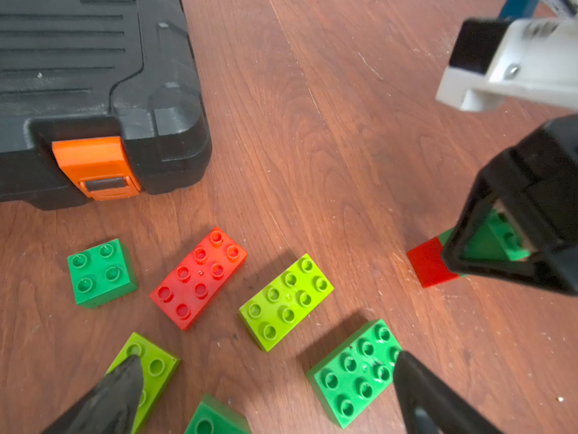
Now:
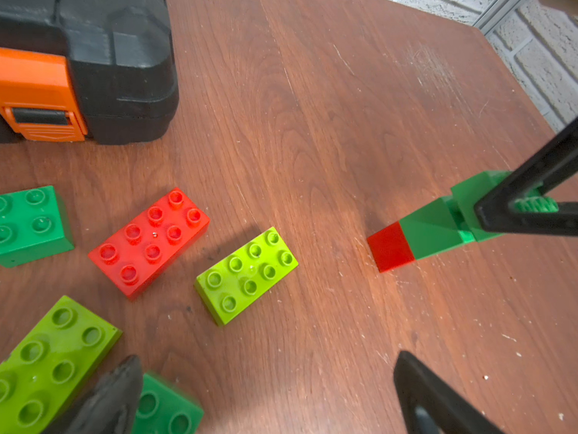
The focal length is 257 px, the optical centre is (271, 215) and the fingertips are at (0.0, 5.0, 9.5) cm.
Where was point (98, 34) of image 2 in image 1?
[143, 114]
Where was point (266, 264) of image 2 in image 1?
[302, 292]
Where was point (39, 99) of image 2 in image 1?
[103, 172]
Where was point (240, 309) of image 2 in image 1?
[280, 337]
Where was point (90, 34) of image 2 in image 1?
[137, 116]
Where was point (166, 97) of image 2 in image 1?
[201, 150]
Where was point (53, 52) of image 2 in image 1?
[110, 134]
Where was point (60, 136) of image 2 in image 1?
[121, 194]
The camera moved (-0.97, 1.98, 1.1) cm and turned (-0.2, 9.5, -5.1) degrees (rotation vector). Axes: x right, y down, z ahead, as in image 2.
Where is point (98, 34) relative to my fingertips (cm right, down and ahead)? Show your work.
Match in image 1: (143, 114)
Lens distortion: small
Without the rotation = (143, 114) rotated by (0.2, -9.5, 5.1) degrees = (95, 88)
Shift in y = 88 - 34 = 54 px
Pixels from centre = 88 - 215 = -127 px
Depth = (focal length * move down - pixels from centre * move ahead) / shift = (257 * 1.98 - (-127) * 1.1) / 54 = (508.86 - (-139.7)) / 54 = 648.56 / 54 = 12.0 cm
Right of the camera ≈ -8.1 cm
Down from the camera ≈ -7.9 cm
From the fingertips = (right, down, depth) - fingertips = (-8.1, -7.9, 12.0) - (0.0, 5.0, 9.5) = (-8.1, -12.9, 2.5) cm
Between the fingers? no
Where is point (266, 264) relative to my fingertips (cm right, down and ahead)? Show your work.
Match in image 1: (302, 292)
Lens distortion: small, but non-square pixels can throw off triangulation
Depth by eye ≈ 17.2 cm
Right of the camera ≈ -0.3 cm
Down from the camera ≈ 3.1 cm
From the fingertips = (right, down, depth) - fingertips = (-0.3, 3.1, 17.2) - (0.0, 5.0, 9.5) = (-0.3, -1.9, 7.7) cm
Between the fingers? no
